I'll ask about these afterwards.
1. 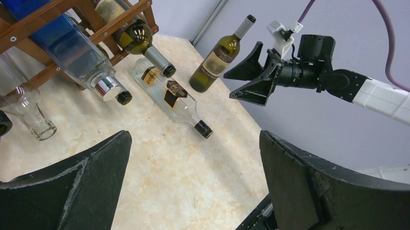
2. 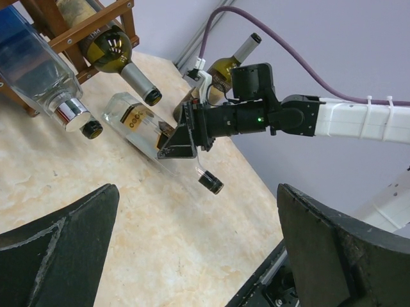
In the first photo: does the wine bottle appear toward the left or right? left
